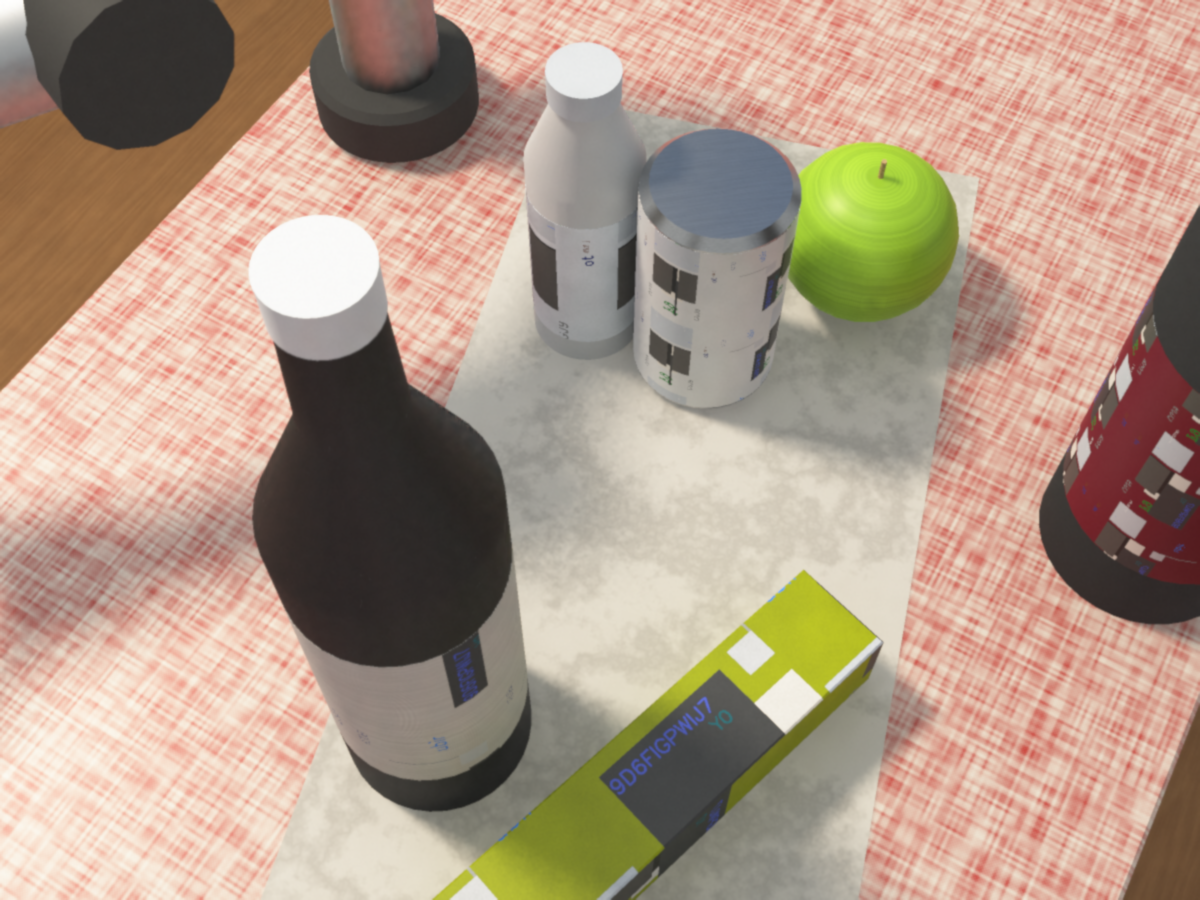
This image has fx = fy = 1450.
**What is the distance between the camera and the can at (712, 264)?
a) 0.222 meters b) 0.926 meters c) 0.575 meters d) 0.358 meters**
c

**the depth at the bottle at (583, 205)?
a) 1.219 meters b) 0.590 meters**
b

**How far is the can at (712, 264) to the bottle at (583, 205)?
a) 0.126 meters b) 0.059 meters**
b

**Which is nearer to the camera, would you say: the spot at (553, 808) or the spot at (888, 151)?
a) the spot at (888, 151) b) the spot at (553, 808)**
b

